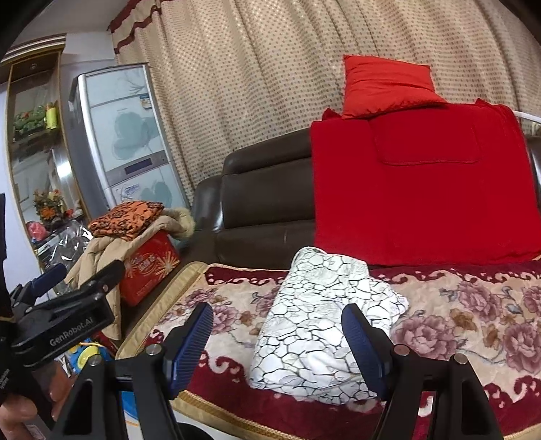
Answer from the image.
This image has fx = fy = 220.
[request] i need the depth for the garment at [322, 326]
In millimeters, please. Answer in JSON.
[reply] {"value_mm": 309}
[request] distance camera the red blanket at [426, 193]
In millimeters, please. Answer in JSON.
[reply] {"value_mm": 543}
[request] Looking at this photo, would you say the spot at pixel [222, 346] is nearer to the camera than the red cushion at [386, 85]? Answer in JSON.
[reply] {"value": true}
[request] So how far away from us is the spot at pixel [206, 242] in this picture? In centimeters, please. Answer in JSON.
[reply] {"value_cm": 97.0}
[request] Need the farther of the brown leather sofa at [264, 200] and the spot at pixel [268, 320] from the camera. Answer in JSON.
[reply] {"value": "brown leather sofa at [264, 200]"}
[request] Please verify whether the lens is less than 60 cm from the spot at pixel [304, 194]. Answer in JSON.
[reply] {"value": false}
